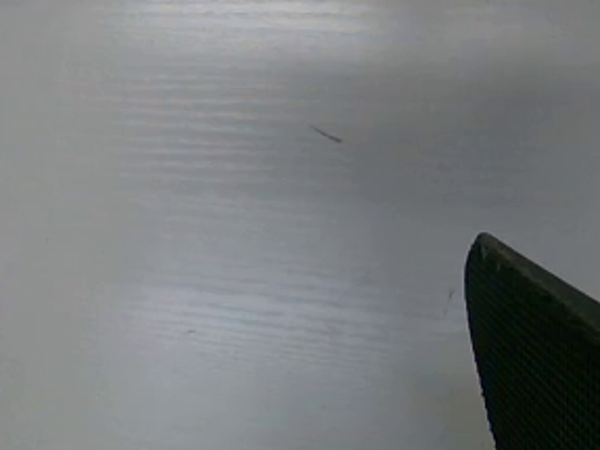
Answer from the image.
1. Judging by depth only, is pixel (61,354) nearer to the viewer than pixel (582,166)? (Y/N)
N
2. Okay, pixel (53,107) versus pixel (504,279): which one's closer to the camera?
pixel (504,279)
3. Please compare pixel (578,319) and pixel (126,91) and say which is nearer to the camera.
pixel (578,319)
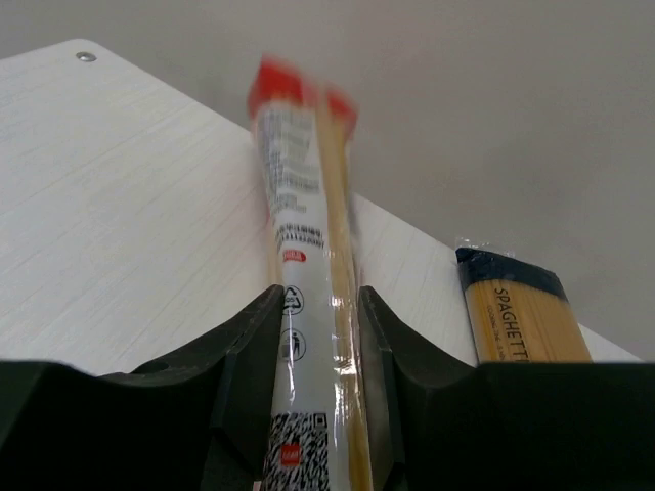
4. Judging by depth only, is pixel (582,152) nearer to the viewer than pixel (623,322)? (Y/N)
Y
5. Okay, pixel (375,82) versus pixel (385,344): which one's closer to the camera?
pixel (385,344)
6. Please compare pixel (18,331) and pixel (609,123) and say which is nearer to the camera.
pixel (18,331)
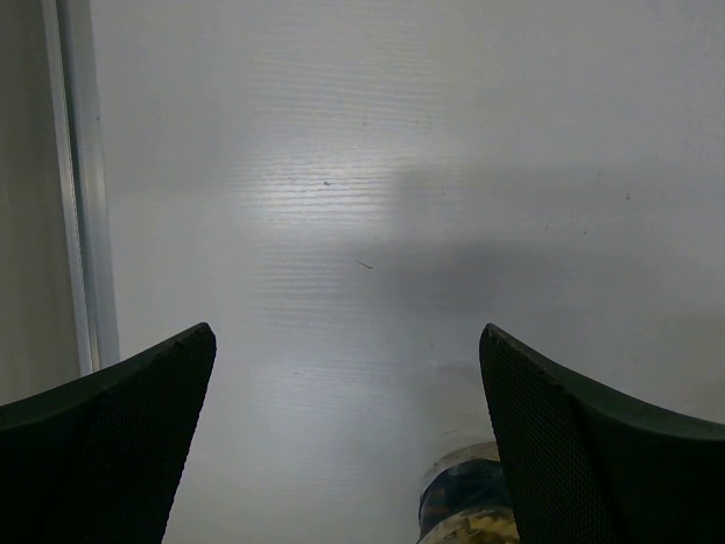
7. Judging by depth only, is pixel (208,374) nearer to the viewer than pixel (122,337)? (Y/N)
Y
8. Okay, pixel (583,492) versus pixel (550,348): which one's closer to the camera?
pixel (583,492)
9. Please compare pixel (185,393) and pixel (346,111) and say which is nearer to the camera.
pixel (185,393)
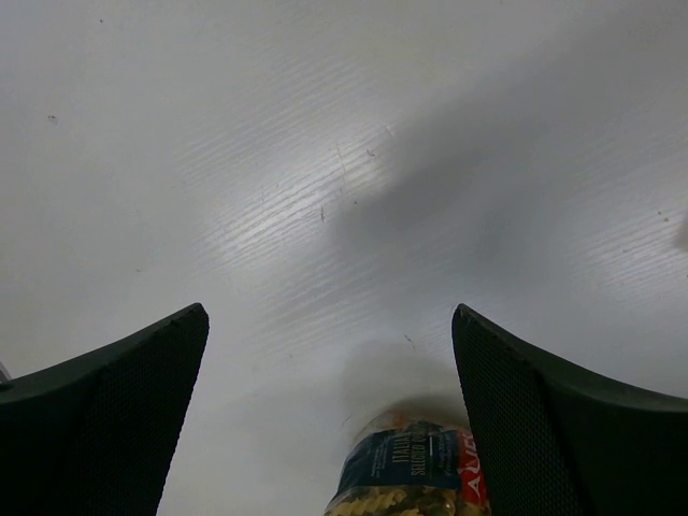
10. Judging by depth only, is pixel (182,388) nearer to the viewer than pixel (525,304)? (Y/N)
Y
11. Okay, pixel (573,389) versus pixel (507,40): which one's closer to the camera?
pixel (573,389)
12. Please compare pixel (368,409) and pixel (393,143) and say which is nearer to the camera.
pixel (393,143)
